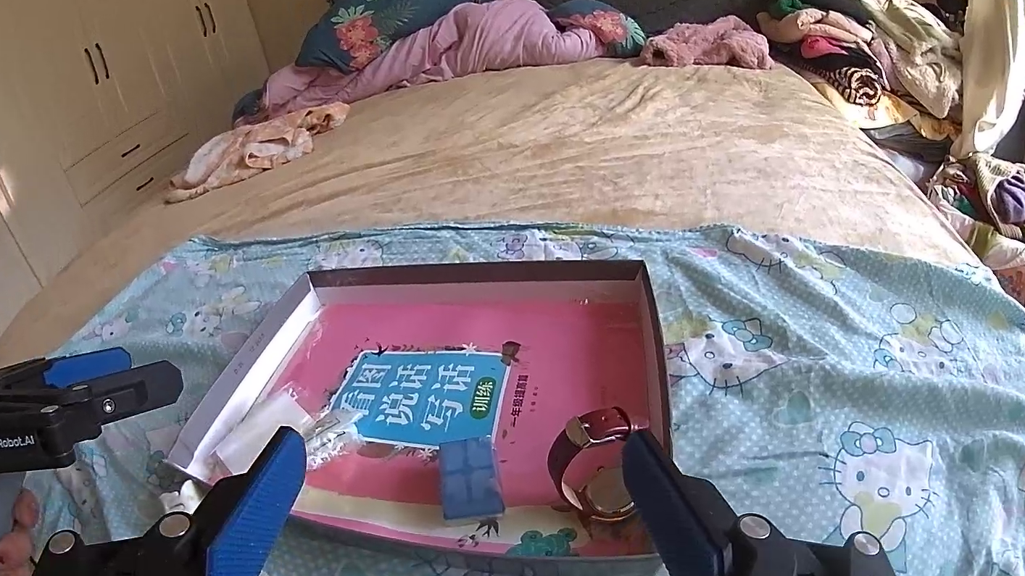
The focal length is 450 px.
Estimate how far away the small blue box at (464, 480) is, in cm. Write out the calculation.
Physical size ~ 2.9 cm
Edge pixels: (440, 484), (498, 475)
Size in pixels = sqrt((498 - 440)**2 + (484 - 475)**2) = 59 px
Depth = focal length * physical size / size in pixels = 450 * 2.9 / 59 = 22.1 cm
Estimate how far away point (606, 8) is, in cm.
113.8
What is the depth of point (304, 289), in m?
0.397
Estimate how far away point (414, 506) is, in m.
0.234
